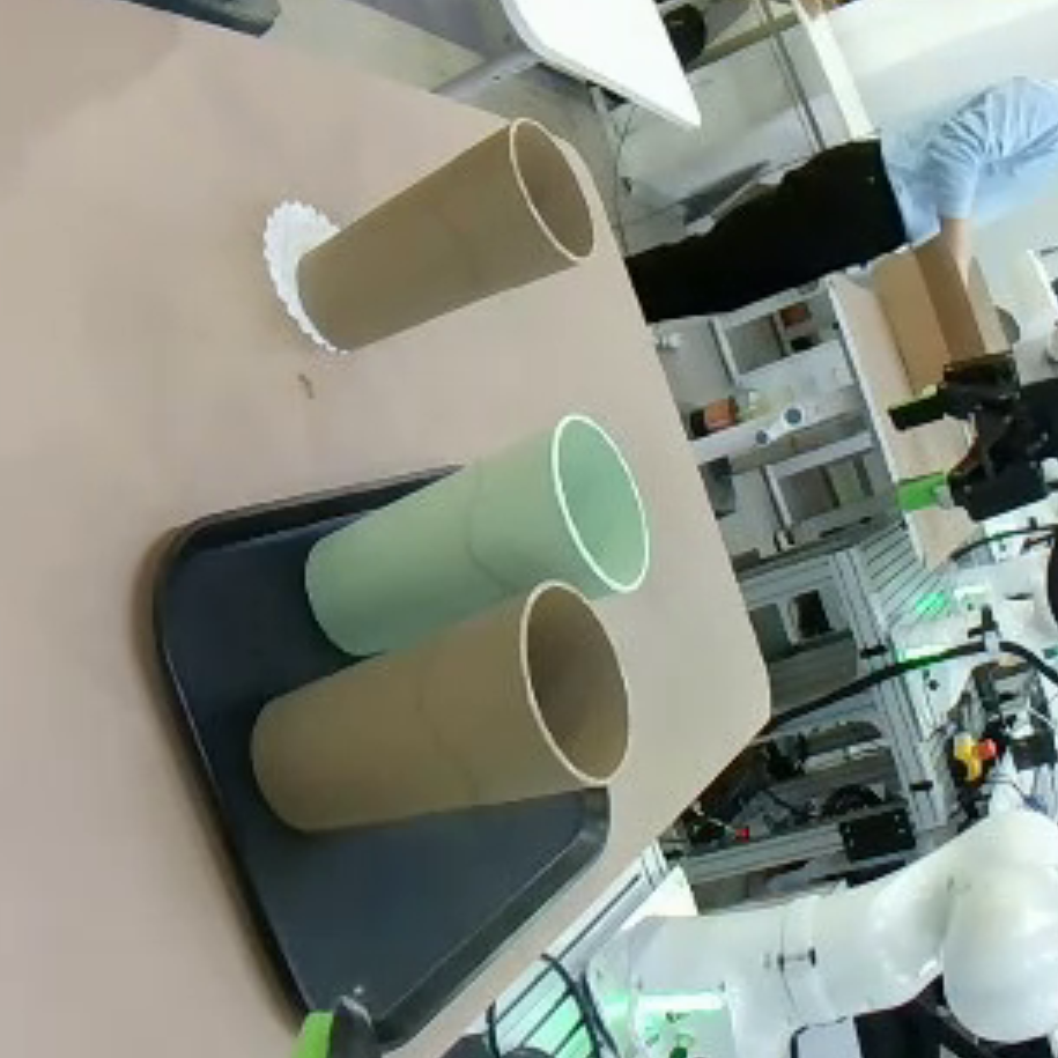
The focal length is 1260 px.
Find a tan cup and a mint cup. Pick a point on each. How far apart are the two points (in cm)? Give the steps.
Tan cup: pixel (494, 709), depth: about 48.8 cm
Mint cup: pixel (549, 508), depth: about 55.3 cm
Difference across the image: about 8.7 cm
Depth difference = 55.3 - 48.8 = 6.5 cm
Total distance = sqrt(difference across the image^2 + depth difference^2) = sqrt(8.7^2 + 6.5^2) = 10.9 cm
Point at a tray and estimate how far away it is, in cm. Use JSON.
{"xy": [386, 917], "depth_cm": 61.3}
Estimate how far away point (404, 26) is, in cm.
274.9
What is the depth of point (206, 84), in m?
0.65
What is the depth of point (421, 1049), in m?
0.60
